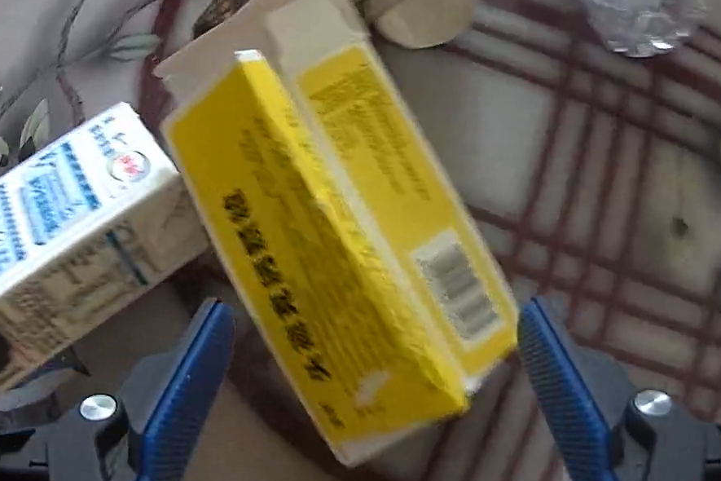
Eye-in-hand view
Of the two upright gridlines in a rule-of-thirds overlay, which one, left or right, is closer to the box at pixel [93, 221]? left
If you counted objects on each side of the photo's vertical midline, which side's count, left or right, would include the box at pixel [93, 221]? left
